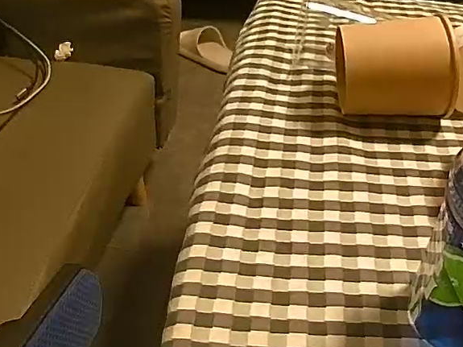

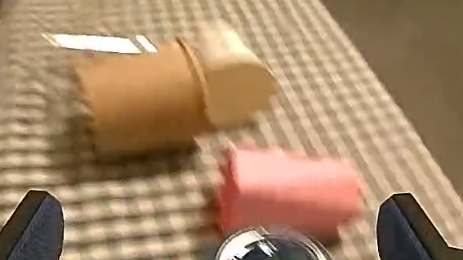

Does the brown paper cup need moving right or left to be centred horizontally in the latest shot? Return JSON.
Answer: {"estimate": "right"}
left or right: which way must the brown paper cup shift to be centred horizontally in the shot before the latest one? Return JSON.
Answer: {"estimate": "left"}
